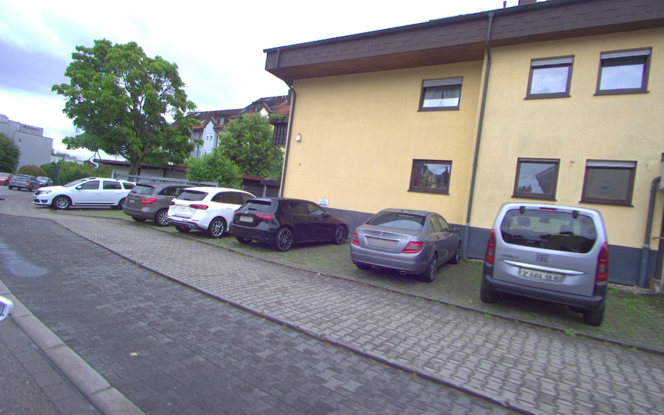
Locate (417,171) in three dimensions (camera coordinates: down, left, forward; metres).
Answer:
(-1.78, -3.46, 14.01)

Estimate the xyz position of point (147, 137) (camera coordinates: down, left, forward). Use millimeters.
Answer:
(-5132, 12444, 22864)

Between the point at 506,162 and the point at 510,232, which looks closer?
the point at 510,232

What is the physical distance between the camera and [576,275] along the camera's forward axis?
16.9 ft

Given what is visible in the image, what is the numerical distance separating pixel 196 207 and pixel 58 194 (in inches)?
374

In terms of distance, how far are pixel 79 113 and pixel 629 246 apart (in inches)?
1008

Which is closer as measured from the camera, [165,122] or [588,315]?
[588,315]

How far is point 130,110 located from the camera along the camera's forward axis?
78.0 ft

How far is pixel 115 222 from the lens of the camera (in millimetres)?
12774

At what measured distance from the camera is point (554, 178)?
374 inches

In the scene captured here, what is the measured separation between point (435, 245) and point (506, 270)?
170 cm

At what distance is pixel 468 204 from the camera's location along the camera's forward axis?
10.6 meters

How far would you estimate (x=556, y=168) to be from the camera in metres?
9.52

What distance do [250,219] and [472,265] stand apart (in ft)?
21.0

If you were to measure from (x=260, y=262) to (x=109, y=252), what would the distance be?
326cm

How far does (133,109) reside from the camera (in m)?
23.8

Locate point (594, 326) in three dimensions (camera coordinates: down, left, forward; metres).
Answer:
(1.68, -4.13, 5.41)

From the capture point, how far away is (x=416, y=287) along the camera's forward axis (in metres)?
6.83

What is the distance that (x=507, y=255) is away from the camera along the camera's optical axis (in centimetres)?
569

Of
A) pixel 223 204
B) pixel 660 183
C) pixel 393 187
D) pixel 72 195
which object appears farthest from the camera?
pixel 72 195

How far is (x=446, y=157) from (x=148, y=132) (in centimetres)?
2113

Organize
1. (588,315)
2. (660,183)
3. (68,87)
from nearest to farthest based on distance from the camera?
(588,315)
(660,183)
(68,87)

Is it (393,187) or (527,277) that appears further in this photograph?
(393,187)
